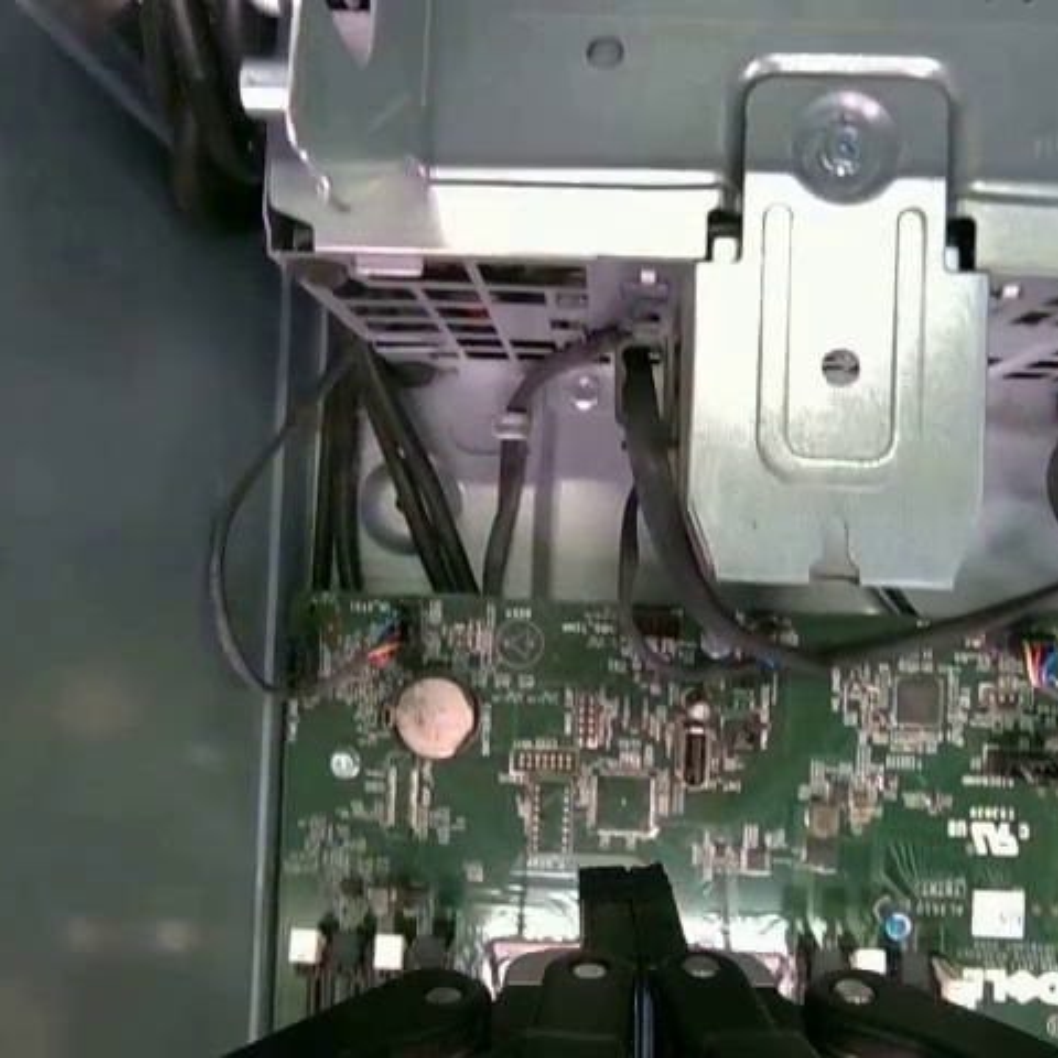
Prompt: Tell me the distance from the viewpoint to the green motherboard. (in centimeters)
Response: 22.2 cm.

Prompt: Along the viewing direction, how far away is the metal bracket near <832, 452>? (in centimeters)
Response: 14.2 cm.

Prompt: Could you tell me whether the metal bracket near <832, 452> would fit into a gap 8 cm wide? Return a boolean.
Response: True

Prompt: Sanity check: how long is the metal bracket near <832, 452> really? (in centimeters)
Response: 8.6 cm.

